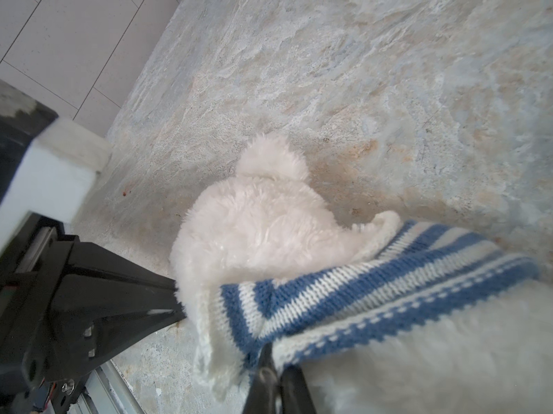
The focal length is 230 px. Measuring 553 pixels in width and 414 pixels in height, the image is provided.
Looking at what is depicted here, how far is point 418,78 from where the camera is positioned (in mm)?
228

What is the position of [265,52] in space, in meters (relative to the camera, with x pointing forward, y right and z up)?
(0.355, -0.017, 0.209)

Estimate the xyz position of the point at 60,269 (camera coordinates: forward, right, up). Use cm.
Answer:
(11.7, -11.2, -3.0)

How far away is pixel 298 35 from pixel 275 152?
0.246 m

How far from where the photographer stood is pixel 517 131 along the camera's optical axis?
0.175 m

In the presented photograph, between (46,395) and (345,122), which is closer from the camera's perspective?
(345,122)

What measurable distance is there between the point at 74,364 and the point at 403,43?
0.362 meters

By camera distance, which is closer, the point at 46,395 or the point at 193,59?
the point at 46,395

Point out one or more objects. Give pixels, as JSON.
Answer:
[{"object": "blue-and-white striped knitted shirt", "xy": [367, 290]}]

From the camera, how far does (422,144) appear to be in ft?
0.664

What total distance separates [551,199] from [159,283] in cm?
25.8

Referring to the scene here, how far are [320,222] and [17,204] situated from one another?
0.125 m

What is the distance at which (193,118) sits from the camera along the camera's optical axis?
0.382 metres

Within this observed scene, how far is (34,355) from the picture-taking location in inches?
3.59

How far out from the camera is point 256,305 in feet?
0.325

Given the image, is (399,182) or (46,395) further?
(46,395)

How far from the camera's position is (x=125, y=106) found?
0.529m

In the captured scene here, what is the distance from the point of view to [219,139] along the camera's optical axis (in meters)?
0.333
